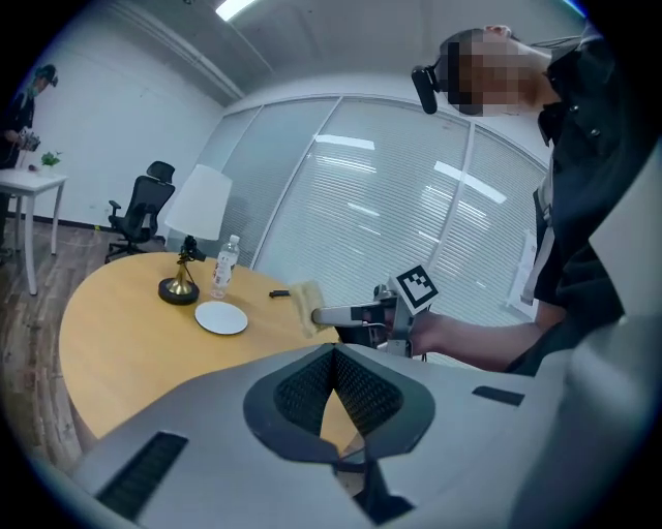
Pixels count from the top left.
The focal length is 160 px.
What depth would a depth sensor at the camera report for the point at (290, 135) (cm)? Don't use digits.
One hundred sixteen centimetres
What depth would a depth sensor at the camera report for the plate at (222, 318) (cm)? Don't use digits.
Thirty-nine centimetres
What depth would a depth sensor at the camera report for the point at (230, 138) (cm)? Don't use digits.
One hundred fifty-two centimetres
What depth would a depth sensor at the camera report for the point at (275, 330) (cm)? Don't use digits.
Forty-nine centimetres
